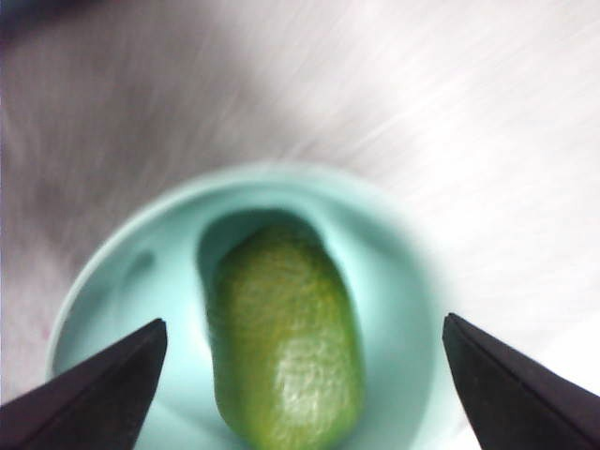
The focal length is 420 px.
The avocado at (286, 342): more than 300 mm from the lens or not?
A) No
B) Yes

A)

From the camera's point of view, is the surface at (331, 144) more than 85 mm away?
A) Yes
B) No

A)

How far is the avocado at (286, 342) from the surface at (256, 411)?
A) 36 mm
B) 26 mm

B)

How far from the camera would you say the surface at (535, 151) is?
A) 196 mm
B) 130 mm

A)

the camera and the surface at (447, 86) more than 130 mm apart?
A) No
B) Yes

B)

Where along the depth axis is the surface at (463, 183), counting from the camera?
A) 134 mm
B) 94 mm
C) 190 mm
D) 270 mm

C)

Give me the depth of the surface at (157, 161).
A) 255 mm
B) 162 mm

B)

In this picture, how far from the camera is the surface at (49, 226)?
A) 87 mm
B) 157 mm
C) 283 mm

B)

